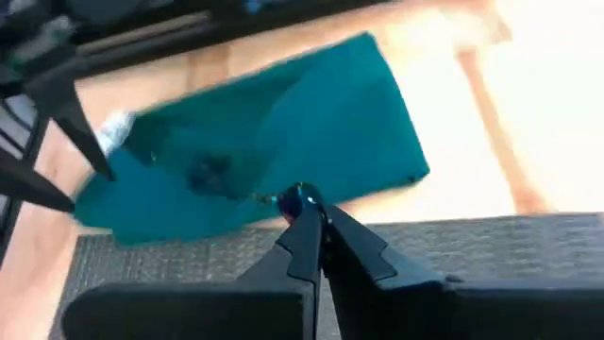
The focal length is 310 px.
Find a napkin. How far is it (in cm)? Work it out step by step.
Position in the image: (255, 161)
Edge pixels: (73, 216), (404, 103)
Size in the image = sqrt((404 - 73)**2 + (216 - 103)**2) = 350 px
Physical size ~ 28.2 cm
Depth = focal length * physical size / size in the image = 310 * 28.2 / 350 = 25.0 cm
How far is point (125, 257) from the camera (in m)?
0.227
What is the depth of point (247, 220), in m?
0.220
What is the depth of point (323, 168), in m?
0.225
